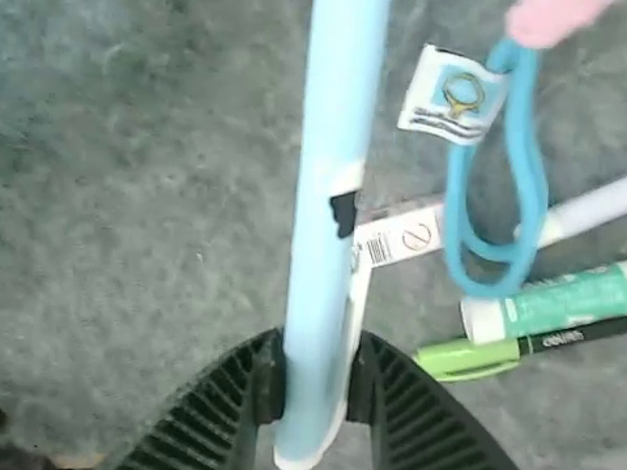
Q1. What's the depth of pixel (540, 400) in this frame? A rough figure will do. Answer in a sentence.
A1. That's 239 millimetres.

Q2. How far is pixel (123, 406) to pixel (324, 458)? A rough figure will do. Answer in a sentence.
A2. It comes to 86 millimetres.

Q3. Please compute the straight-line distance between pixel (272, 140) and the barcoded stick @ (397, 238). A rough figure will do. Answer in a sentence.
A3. I'd say 57 millimetres.

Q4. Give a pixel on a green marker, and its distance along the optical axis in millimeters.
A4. (605, 328), 220 millimetres

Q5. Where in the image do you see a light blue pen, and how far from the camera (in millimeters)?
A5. (342, 139), 104 millimetres

